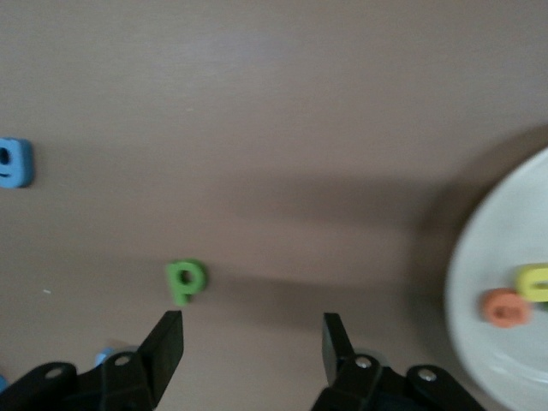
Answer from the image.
Question: To point my fingers straight at the beige plate near (x=488, y=257), up or down in my image?
Answer: up

Question: Left of the end effector or right of it, where's the beige plate near (x=488, y=257)?
Answer: right

Question: how far away is the beige plate near (x=488, y=257) from the camera in this shot
In cm, please. Roughly is fine.
Answer: 21

